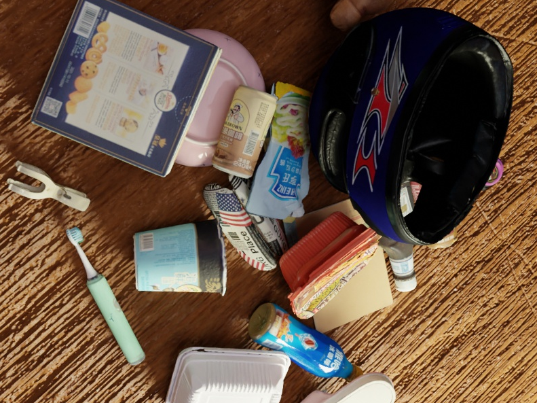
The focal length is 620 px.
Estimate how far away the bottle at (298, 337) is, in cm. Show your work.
Opposite edges: (252, 313), (356, 377)
Actual size: about 19.5 cm
Size in the image = sqrt((356 - 252)^2 + (377 - 313)^2) = 122 px
Distance from the camera = focal length * actual size / size in the image = 620 * 19.5 / 122 = 99.1 cm
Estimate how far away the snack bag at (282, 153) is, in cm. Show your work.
Opposite edges: (303, 89), (272, 218)
Actual size: about 19.1 cm
Size in the image = sqrt((303 - 272)^2 + (218 - 89)^2) = 133 px
Distance from the camera = focal length * actual size / size in the image = 620 * 19.1 / 133 = 89.0 cm
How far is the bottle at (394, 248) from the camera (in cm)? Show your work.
Opposite edges: (402, 184), (405, 292)
Actual size: about 17.8 cm
Size in the image = sqrt((405 - 402)^2 + (292 - 184)^2) = 108 px
Distance from the camera = focal length * actual size / size in the image = 620 * 17.8 / 108 = 102.2 cm
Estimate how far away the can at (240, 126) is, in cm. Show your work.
Opposite edges: (259, 90), (230, 174)
Actual size: about 12.0 cm
Size in the image = sqrt((259 - 230)^2 + (174 - 90)^2) = 89 px
Distance from the camera = focal length * actual size / size in the image = 620 * 12.0 / 89 = 83.6 cm
